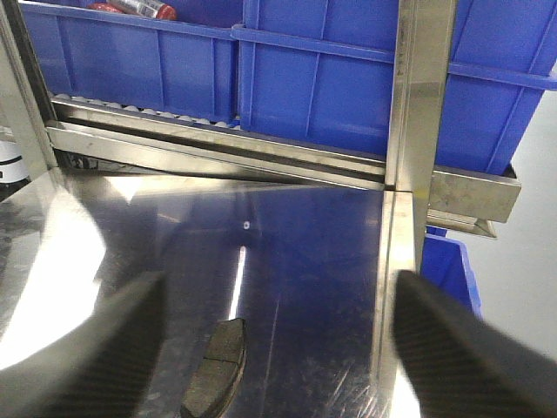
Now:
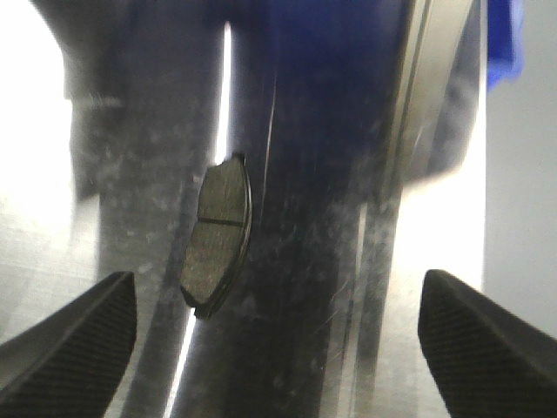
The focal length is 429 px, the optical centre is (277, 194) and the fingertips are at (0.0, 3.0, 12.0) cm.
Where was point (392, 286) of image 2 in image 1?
out of view
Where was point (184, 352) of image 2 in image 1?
out of view
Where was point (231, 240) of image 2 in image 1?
[228, 372]
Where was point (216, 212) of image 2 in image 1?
[219, 353]
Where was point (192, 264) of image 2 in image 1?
[194, 388]
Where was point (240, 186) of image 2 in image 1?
[239, 337]
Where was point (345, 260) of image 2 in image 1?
[313, 399]
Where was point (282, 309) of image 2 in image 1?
out of view
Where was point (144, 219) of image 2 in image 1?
[160, 361]
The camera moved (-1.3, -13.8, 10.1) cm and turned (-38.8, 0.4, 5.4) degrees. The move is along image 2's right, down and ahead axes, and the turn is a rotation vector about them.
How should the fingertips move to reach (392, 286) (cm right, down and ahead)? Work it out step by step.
Match in image 1: out of view, so can't triangulate
Estimated depth ≈ 27.3 cm
Right of the camera = (x - centre x) × depth / focal length = (392 - 277) × 27.3 / 429 = 7.3 cm
Down from the camera = (y - centre y) × depth / focal length = (286 - 194) × 27.3 / 429 = 5.9 cm
From the fingertips = (right, down, depth) - fingertips = (7.3, 5.9, 27.3) - (0.0, 3.0, 12.0) = (7.3, 2.9, 15.3) cm
Between the fingers? no
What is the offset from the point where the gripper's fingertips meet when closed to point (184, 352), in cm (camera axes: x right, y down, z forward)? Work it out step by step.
Match in image 1: out of view, so can't triangulate
Estimated depth ≈ 27.5 cm
Right of the camera = (x - centre x) × depth / focal length = (184 - 277) × 27.5 / 429 = -6.0 cm
Down from the camera = (y - centre y) × depth / focal length = (352 - 194) × 27.5 / 429 = 10.1 cm
From the fingertips = (right, down, depth) - fingertips = (-6.0, 10.1, 27.5) - (0.0, 3.0, 12.0) = (-6.0, 7.1, 15.5) cm
Between the fingers? no
